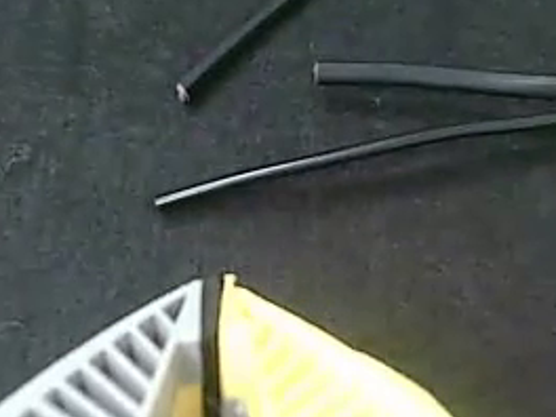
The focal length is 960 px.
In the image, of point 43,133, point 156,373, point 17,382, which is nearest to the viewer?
point 156,373

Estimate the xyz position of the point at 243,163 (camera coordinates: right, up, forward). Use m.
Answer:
(-0.007, 0.009, 0.198)

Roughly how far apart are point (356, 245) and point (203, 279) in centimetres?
3.1

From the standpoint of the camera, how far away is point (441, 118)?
206 mm

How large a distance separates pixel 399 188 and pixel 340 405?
0.318 feet

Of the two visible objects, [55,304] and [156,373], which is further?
[55,304]

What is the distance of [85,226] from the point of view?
0.625 ft

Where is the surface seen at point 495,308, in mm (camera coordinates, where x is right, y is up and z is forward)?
(42, -19, 188)

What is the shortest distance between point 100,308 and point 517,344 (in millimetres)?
79

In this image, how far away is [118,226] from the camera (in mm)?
191

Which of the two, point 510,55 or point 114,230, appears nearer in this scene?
point 114,230

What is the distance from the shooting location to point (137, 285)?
0.609ft

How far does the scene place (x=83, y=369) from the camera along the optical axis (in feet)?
0.350

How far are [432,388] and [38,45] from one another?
110 mm

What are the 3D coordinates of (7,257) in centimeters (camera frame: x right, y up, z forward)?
(-5.3, -1.0, 18.7)

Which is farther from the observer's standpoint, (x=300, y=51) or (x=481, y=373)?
(x=300, y=51)

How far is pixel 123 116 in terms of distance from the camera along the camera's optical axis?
0.201 m

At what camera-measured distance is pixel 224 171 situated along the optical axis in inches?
7.76

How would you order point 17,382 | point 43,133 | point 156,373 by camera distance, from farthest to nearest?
point 43,133 > point 17,382 > point 156,373

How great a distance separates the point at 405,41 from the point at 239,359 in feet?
0.380

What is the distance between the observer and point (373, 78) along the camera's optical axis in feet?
0.680

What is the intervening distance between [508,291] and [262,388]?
0.091 meters

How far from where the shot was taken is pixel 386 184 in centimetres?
19.8
